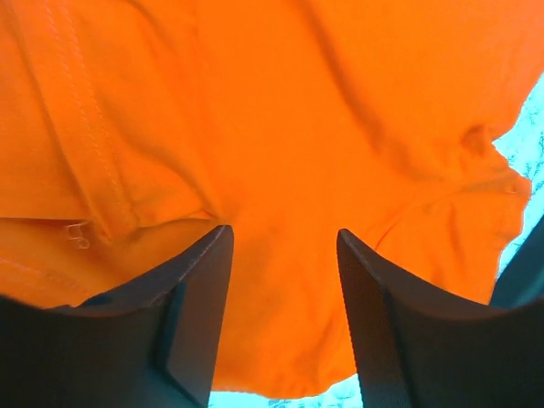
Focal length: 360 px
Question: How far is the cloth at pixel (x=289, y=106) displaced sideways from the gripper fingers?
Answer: right: 0.3 centimetres

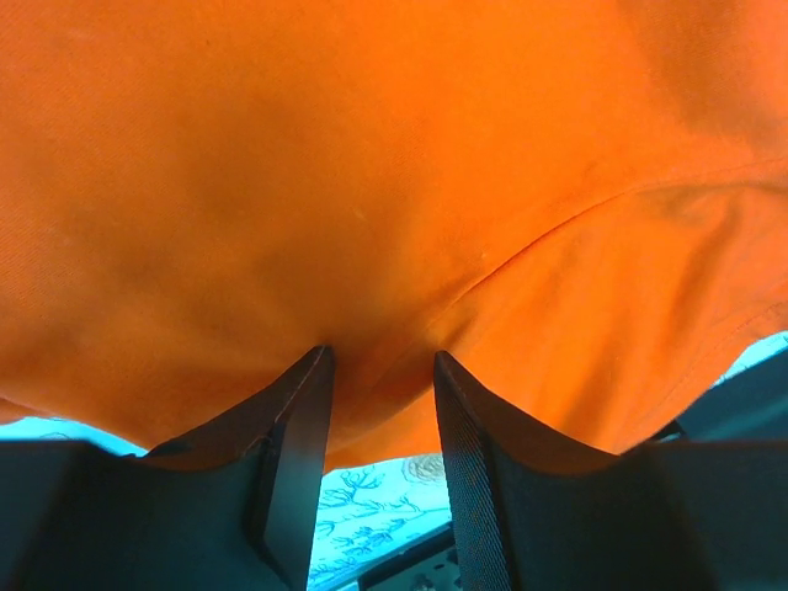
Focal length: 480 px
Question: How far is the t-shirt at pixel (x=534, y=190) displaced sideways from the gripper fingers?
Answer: right: 4.2 centimetres

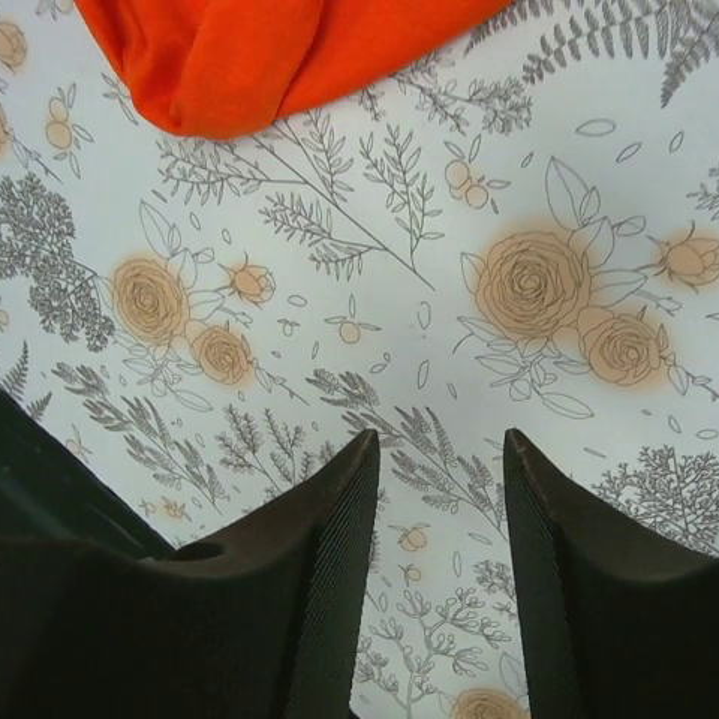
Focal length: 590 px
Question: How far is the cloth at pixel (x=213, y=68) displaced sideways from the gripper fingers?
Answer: left: 7.4 centimetres

